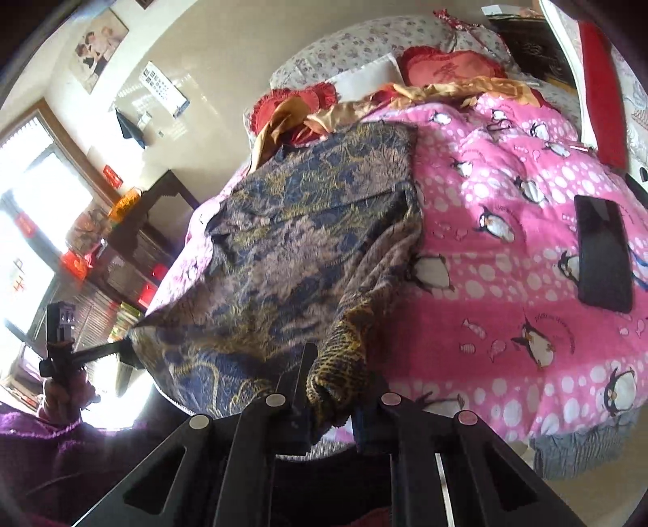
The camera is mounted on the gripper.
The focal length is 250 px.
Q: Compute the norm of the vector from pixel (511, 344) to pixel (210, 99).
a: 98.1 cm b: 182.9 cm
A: b
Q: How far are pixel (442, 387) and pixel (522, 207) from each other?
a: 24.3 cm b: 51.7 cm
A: a
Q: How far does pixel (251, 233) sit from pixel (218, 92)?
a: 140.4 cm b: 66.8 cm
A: a
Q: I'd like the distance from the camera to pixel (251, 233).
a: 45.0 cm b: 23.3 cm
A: a
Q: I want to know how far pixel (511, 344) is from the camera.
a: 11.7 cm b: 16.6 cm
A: b
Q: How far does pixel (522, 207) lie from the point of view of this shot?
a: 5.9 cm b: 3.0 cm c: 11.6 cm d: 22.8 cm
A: d
